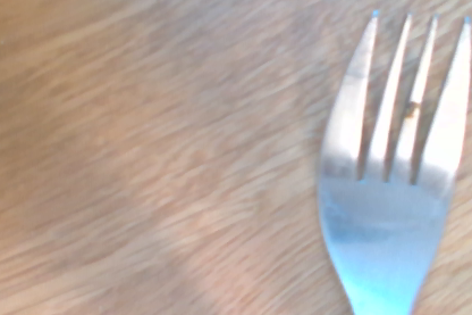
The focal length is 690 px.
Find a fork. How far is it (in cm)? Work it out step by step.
Location: (381, 223)
Endpoints: (319, 177), (447, 207)
Size in the image = sqrt((447 - 319)^2 + (207 - 177)^2) = 131 px
Real size: about 2.9 cm
Distance from the camera = focal length * real size / size in the image = 690 * 2.9 / 131 = 15.3 cm
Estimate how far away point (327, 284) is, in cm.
15.0
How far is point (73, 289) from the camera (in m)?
0.147
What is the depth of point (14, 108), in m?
0.147
